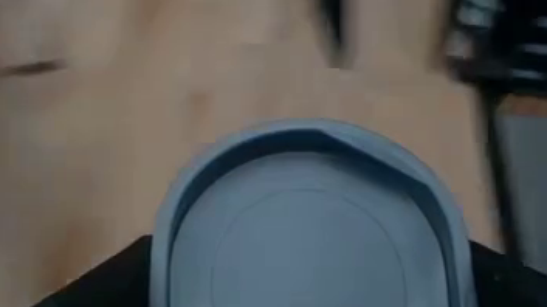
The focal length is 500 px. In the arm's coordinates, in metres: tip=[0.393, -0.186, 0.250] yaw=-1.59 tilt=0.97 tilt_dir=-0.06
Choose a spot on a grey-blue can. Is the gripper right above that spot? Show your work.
Grey-blue can: at (312, 301)
Spot straight below the gripper: (314, 265)
Gap right in the image ≈ -0.003 m
Gap up in the image ≈ -0.012 m
Image right, in the arm's axes = (cos(yaw), sin(yaw)) = (cos(-1.59), sin(-1.59)) = (-0.019, -1.000)
Image up, in the arm's axes = (-sin(yaw), cos(yaw)) = (1.000, -0.019)
Move = gap right * image right + gap up * image up = -0.003 * (-0.019, -1.000) + (-0.012) * (1.000, -0.019) = (-0.012, 0.003) m
New position = tip + move = (0.393, -0.186) + (-0.012, 0.003) = (0.381, -0.183) m
Length of the move = sqrt((-0.012)^2 + 0.003^2) = 0.012 m
Lined up (within 0.02 m)? 0.012 < 0.02, so yes
